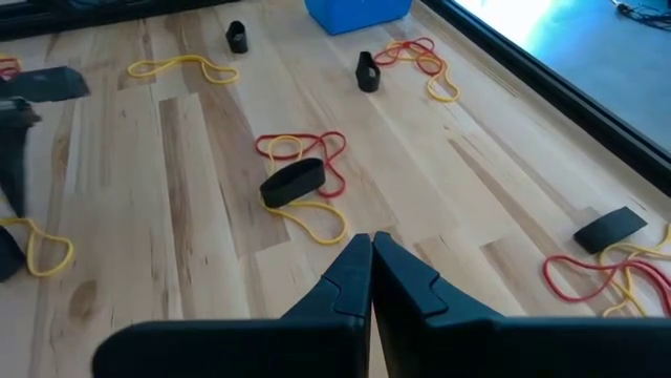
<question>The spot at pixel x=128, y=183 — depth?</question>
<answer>31.0cm</answer>
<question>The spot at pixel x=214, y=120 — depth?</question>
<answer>36.3cm</answer>
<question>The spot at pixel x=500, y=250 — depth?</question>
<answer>26.6cm</answer>
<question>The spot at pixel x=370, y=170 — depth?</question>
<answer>31.8cm</answer>
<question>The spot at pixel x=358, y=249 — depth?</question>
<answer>8.8cm</answer>
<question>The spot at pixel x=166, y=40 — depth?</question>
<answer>46.9cm</answer>
